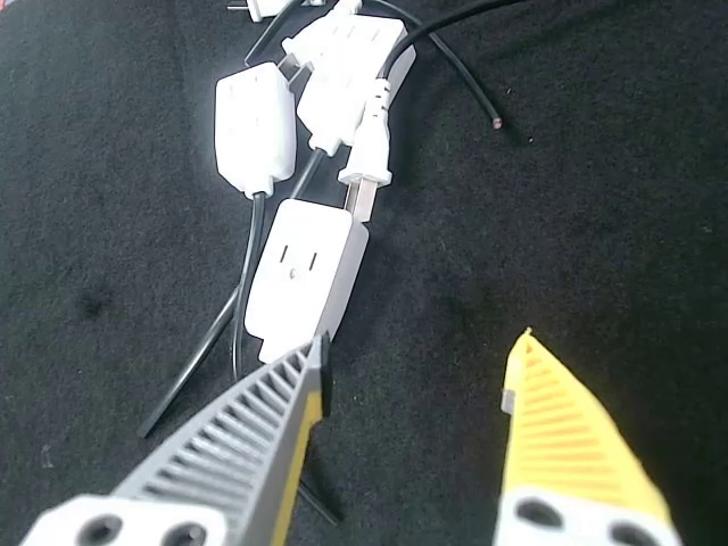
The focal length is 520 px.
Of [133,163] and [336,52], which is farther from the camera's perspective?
[133,163]

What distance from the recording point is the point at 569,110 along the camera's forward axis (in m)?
0.183

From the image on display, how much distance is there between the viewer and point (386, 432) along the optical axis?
0.166 m

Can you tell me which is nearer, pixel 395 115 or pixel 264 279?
pixel 264 279

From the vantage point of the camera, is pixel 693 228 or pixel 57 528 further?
pixel 693 228

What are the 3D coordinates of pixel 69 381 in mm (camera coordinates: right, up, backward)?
(-120, -49, -222)

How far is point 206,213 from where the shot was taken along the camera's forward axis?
22.8cm

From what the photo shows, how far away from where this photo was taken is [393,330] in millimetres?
177

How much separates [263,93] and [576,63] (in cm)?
11.8

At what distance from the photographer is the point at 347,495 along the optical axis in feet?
0.536

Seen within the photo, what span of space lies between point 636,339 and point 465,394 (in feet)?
0.169

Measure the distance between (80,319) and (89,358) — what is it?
0.021 meters

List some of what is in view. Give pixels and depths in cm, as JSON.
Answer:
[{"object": "socket block", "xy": [297, 267], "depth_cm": 17.5}]

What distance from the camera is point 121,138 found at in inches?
10.47

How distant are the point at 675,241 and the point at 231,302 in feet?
0.493

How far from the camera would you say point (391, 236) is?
7.49 inches

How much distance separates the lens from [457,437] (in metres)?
0.158

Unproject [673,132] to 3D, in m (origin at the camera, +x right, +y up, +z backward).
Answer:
(0.104, 0.043, -0.167)
